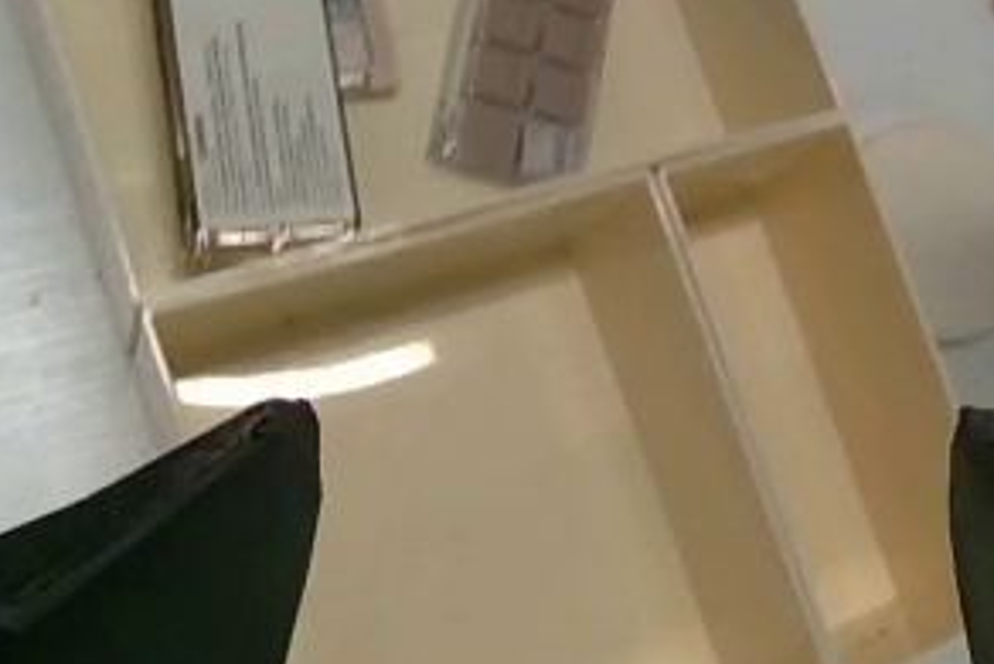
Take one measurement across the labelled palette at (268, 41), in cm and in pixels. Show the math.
Actual size ~ 4.9 cm
Edges: (163, 57), (329, 33)
Apparent size = sqrt((329 - 163)**2 + (57 - 33)**2) = 168 px
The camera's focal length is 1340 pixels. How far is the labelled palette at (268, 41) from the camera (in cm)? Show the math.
Distance from the camera = focal length * actual size / apparent size = 1340 * 4.9 / 168 = 39.1 cm
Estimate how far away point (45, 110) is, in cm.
39.9
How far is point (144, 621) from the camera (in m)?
0.102
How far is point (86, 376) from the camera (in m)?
0.387
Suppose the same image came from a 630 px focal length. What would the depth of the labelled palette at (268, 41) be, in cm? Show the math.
Distance from the camera = focal length * actual size / apparent size = 630 * 4.9 / 168 = 18.4 cm
